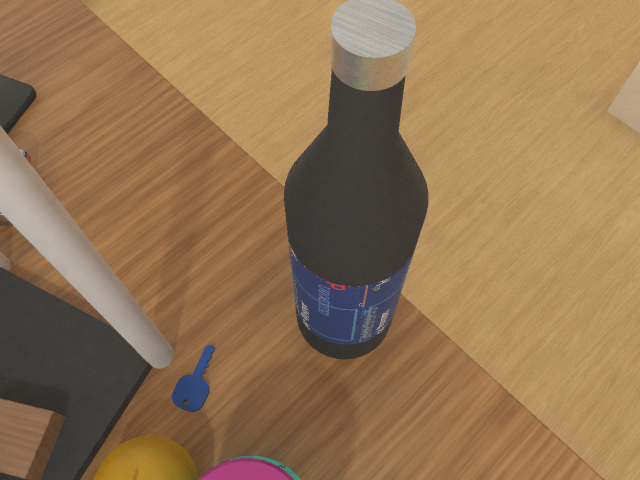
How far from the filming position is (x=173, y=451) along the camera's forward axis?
38.9 centimetres

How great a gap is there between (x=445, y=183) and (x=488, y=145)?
0.16 metres

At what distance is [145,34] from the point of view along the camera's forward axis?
1660mm

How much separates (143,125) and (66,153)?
7.4 cm

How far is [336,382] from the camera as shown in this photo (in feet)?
1.50

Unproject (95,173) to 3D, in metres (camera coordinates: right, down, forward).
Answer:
(-0.202, -0.060, 0.541)

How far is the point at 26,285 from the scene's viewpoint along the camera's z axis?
1.572 ft

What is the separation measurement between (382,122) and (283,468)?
0.22 metres

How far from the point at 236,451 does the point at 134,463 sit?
83 mm

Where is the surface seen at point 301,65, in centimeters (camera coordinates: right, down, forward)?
(-5.0, -46.7, 161.0)

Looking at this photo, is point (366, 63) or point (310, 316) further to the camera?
point (310, 316)

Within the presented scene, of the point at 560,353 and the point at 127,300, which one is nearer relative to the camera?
the point at 127,300

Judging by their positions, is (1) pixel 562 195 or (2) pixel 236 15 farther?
(2) pixel 236 15

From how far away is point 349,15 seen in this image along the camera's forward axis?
214 millimetres

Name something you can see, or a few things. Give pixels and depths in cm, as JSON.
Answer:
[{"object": "bottle", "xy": [357, 188], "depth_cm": 27.1}]

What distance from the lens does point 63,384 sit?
1.457 ft

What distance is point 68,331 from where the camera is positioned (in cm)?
46.2

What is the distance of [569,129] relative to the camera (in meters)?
1.51
